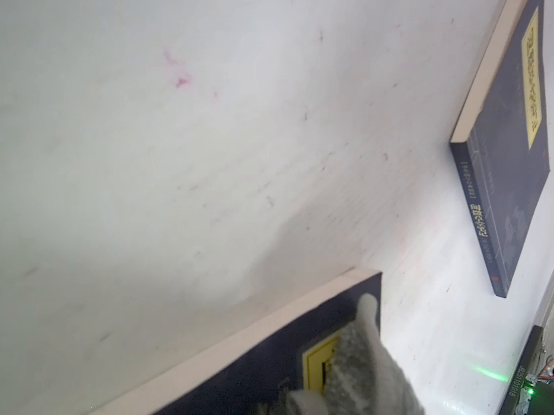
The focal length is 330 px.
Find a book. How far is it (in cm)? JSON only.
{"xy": [500, 135], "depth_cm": 20.4}
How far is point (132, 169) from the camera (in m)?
0.072
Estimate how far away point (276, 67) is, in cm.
9.1
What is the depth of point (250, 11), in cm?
8.3
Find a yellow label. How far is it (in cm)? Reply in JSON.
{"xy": [529, 40], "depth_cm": 21.2}
